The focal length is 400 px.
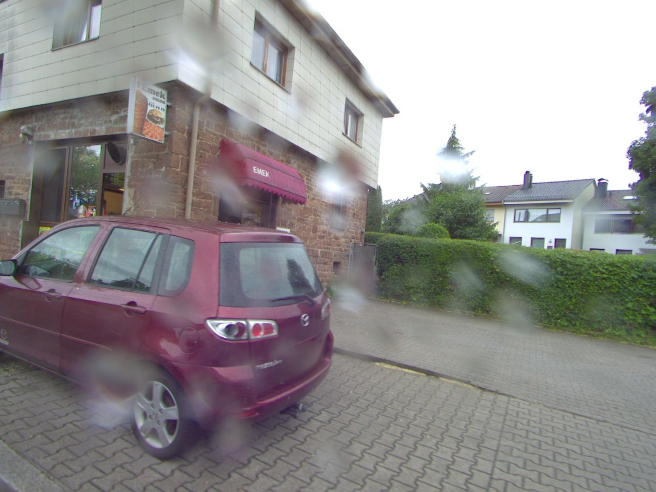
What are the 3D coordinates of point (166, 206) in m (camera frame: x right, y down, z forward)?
(-2.84, -0.67, 7.03)

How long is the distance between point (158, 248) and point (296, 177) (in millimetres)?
6881

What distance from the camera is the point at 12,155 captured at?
9.51 meters

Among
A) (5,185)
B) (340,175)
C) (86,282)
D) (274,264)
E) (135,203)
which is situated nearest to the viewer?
(86,282)

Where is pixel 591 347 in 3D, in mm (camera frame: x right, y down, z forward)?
(5642, 2097, 8828)

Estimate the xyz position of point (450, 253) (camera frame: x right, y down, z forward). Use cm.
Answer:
(368, 21, 1229)

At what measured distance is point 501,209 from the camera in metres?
41.4

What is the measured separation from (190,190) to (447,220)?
13910 mm

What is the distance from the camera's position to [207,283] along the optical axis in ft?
8.27

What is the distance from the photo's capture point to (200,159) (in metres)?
7.64

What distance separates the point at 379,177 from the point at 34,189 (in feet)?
35.7

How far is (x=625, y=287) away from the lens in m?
10.4

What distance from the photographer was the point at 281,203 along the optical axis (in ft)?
33.5

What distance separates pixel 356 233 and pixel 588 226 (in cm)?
3398

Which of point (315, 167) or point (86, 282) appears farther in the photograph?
point (315, 167)

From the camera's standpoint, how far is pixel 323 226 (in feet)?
40.4

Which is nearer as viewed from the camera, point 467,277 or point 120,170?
point 120,170

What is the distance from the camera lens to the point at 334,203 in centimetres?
1333

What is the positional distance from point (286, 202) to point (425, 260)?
4.95 metres

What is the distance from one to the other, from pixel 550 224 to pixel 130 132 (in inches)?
1560

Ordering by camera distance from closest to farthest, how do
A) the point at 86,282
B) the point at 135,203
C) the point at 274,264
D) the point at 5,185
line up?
the point at 86,282, the point at 274,264, the point at 135,203, the point at 5,185

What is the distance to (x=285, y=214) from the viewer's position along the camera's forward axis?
34.2ft

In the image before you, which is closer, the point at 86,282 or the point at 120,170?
the point at 86,282
